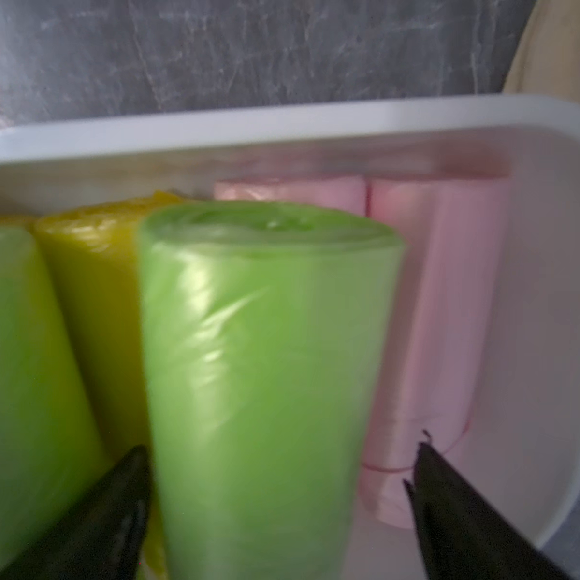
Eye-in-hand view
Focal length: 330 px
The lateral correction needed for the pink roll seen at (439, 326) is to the right.
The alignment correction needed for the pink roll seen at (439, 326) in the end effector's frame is 48 millimeters to the right and 33 millimeters up.
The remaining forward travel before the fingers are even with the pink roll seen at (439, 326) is 20 millimeters.
